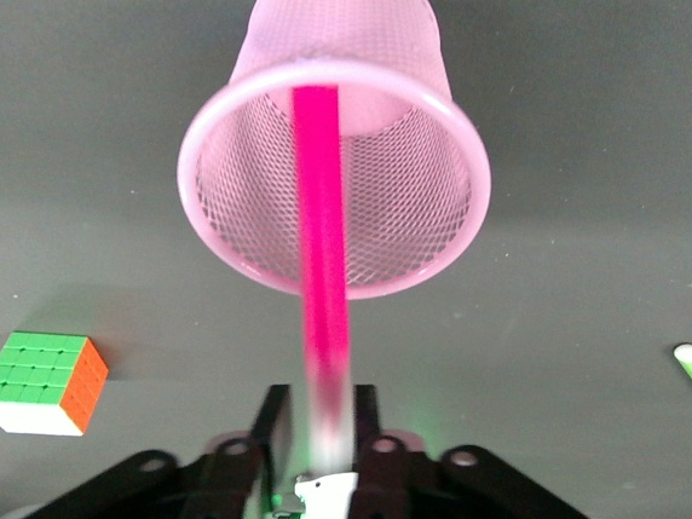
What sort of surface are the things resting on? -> They are on a plain, dark grey surface.
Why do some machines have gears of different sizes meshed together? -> Gears of different sizes let a machine trade speed for turning force, or the other way round.
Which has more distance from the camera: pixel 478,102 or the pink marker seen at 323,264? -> That's pixel 478,102.
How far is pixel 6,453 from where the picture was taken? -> Looks like 600 mm.
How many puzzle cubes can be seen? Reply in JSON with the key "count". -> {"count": 1}
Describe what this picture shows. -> A black gripper holds a bright pink stick-like object with a whitish lower end over a pink mesh cup, with a green, orange and white cube off to the left on a grey surface.
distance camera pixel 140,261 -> About 307 mm from the camera.
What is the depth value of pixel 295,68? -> Depth: 97 mm.
